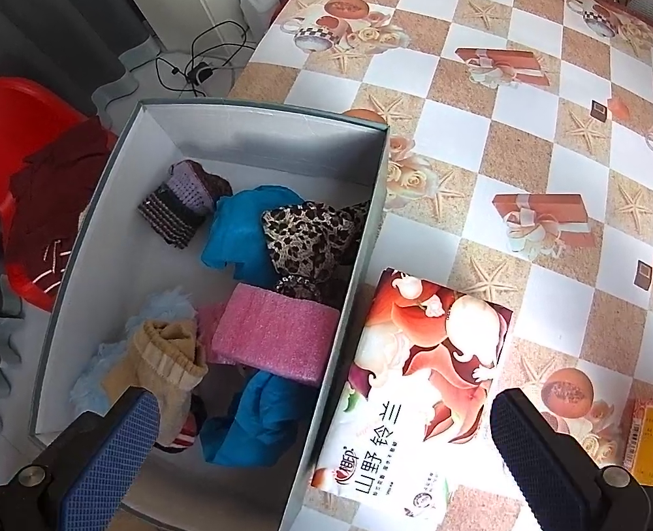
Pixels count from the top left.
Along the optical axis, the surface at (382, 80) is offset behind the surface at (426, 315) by 0.12 m.
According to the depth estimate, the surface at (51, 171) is 0.70 m from the camera.
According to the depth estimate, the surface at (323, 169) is 0.33 m from the camera.
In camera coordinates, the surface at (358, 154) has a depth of 0.29 m.
